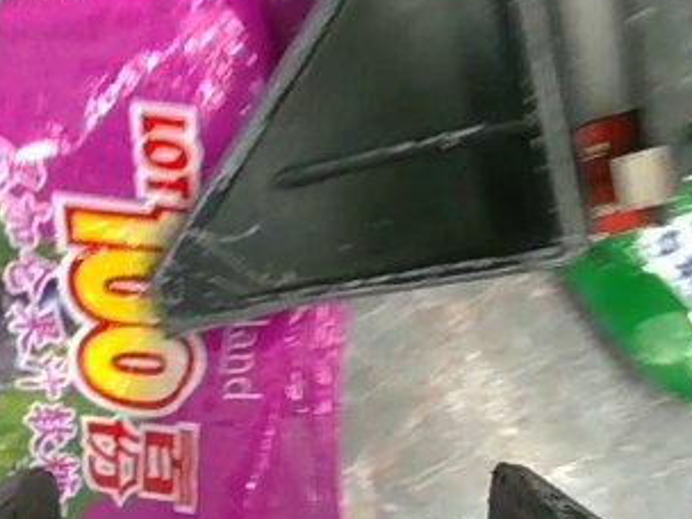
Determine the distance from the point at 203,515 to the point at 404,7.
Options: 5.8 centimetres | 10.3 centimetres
10.3 centimetres
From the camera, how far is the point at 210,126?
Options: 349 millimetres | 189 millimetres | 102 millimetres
189 millimetres
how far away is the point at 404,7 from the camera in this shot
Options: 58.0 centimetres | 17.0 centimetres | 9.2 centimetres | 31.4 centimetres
17.0 centimetres
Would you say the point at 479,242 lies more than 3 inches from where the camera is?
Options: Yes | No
Yes
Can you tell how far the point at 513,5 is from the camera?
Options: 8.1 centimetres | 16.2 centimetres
16.2 centimetres
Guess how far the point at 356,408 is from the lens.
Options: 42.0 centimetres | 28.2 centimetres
28.2 centimetres
